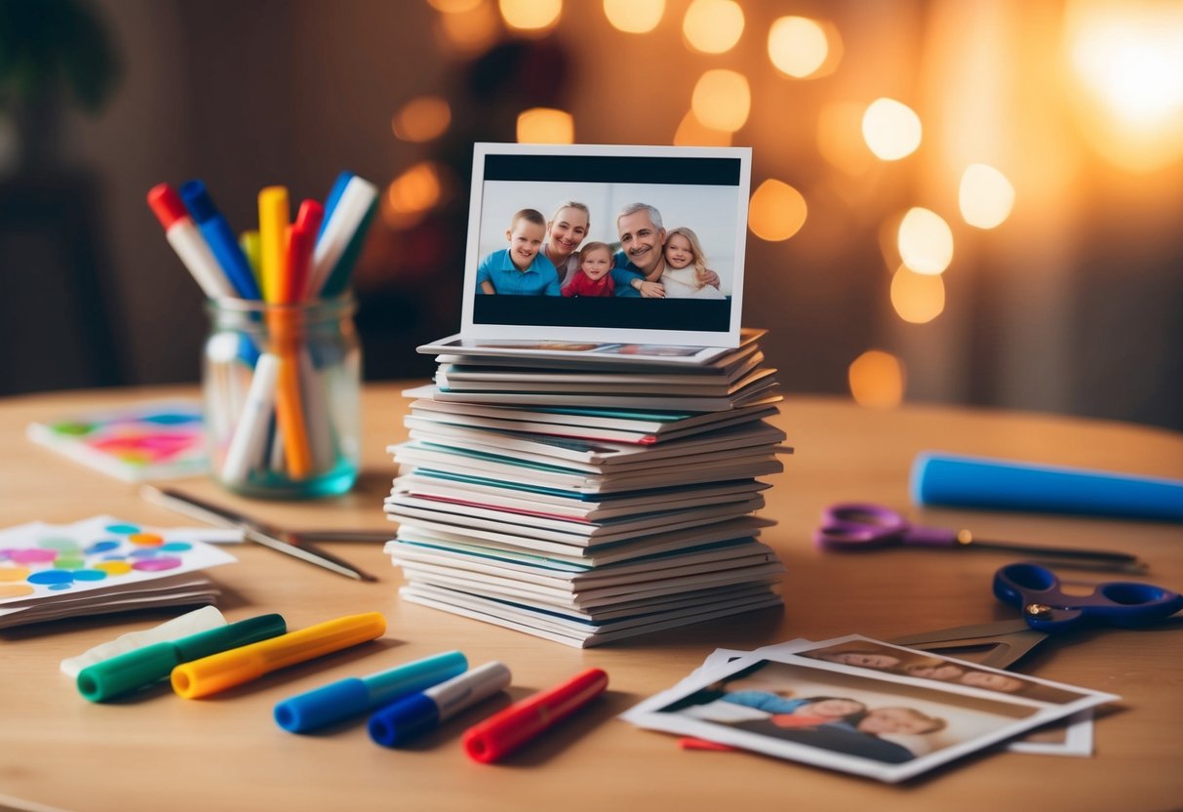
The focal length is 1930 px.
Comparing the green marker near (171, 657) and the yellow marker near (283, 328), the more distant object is the yellow marker.
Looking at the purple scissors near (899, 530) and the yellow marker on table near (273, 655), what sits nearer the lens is the yellow marker on table.
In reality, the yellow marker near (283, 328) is 0.6 inches wide.
